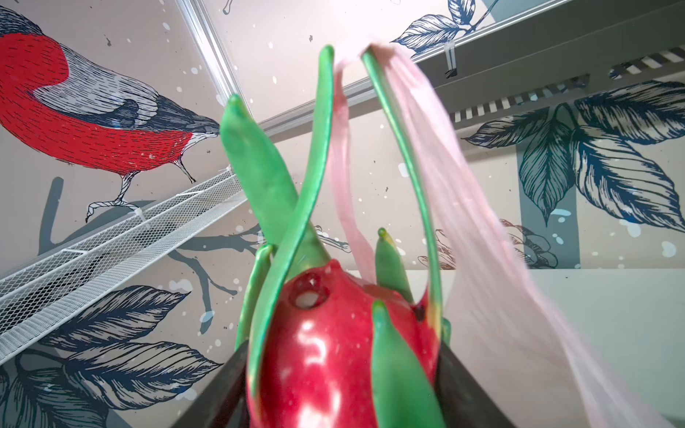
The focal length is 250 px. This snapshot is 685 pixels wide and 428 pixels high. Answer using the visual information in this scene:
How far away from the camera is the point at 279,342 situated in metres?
0.076

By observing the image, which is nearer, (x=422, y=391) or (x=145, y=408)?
(x=422, y=391)

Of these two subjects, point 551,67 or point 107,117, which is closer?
point 551,67

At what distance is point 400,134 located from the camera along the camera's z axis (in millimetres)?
85

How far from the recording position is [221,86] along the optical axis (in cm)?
57.6

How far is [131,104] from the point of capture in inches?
17.09

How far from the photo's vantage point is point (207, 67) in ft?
1.840

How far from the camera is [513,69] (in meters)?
0.261

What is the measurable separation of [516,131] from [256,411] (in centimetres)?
52.6

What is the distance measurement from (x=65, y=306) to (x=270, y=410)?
1.223 ft

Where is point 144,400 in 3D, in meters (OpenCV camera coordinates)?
(-0.324, 0.286, 0.409)

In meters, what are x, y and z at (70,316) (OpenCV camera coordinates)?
(-0.296, 0.105, 0.271)

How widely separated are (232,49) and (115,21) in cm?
19.9

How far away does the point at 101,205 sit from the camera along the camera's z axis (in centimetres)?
38.8

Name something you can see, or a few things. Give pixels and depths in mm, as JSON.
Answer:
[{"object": "dragon fruit", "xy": [328, 336], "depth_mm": 73}]

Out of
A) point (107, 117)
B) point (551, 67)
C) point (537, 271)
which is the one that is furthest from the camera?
point (537, 271)

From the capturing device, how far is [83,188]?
1.224 feet

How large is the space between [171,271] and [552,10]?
0.698 meters
